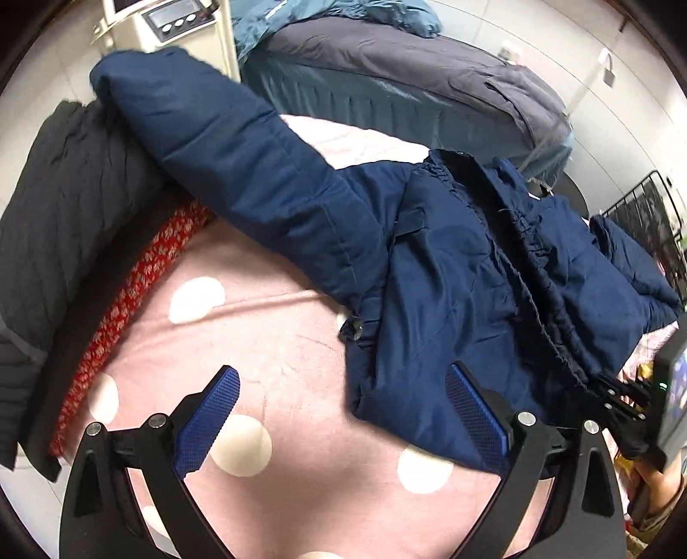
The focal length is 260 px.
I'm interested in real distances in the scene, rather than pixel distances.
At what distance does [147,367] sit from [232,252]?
0.577ft

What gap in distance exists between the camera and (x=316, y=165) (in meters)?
0.224

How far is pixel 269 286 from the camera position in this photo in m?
0.287

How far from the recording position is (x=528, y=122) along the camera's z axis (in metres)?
0.499

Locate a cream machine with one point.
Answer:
(171, 30)

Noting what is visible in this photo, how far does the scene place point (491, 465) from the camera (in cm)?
6.1

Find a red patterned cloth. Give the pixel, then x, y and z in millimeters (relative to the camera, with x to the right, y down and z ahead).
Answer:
[137,280], at (-225, -8, 228)

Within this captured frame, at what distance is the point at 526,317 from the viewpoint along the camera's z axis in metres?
0.241

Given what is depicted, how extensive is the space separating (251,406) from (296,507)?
0.393 feet

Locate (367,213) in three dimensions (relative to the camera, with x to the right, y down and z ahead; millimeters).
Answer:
(26, -72, 248)

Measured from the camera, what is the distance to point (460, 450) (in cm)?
20.5

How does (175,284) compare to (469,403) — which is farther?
(175,284)

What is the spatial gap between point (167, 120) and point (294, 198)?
0.447 feet

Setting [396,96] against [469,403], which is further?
[396,96]

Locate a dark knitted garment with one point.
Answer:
[56, 224]

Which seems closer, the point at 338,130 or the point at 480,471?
the point at 480,471

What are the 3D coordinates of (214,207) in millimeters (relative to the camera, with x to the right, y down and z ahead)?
(-114, -72, 212)

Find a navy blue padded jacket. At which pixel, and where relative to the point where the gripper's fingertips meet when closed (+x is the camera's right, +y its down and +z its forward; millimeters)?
(451,257), offset (111, -65, 119)

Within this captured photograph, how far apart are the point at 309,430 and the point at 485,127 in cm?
88.3

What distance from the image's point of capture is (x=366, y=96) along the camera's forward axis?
0.795 metres

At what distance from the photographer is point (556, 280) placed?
0.806 feet
